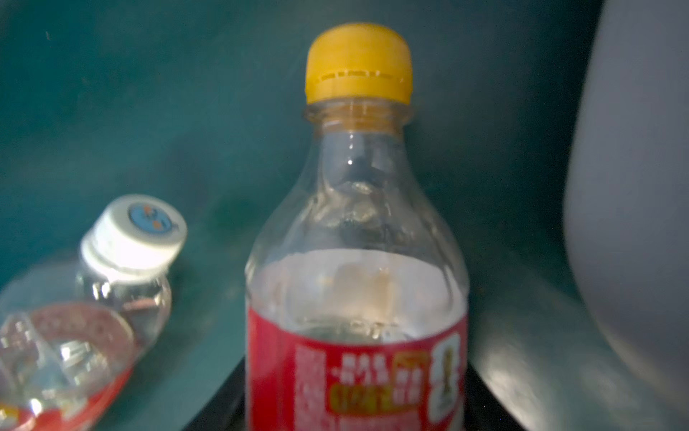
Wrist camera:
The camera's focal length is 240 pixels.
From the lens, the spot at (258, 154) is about 12 cm away.
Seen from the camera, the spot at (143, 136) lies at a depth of 14 cm.
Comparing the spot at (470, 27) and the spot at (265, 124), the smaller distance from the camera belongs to the spot at (470, 27).
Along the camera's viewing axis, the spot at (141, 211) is 10 cm out.
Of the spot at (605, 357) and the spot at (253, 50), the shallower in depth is the spot at (605, 357).
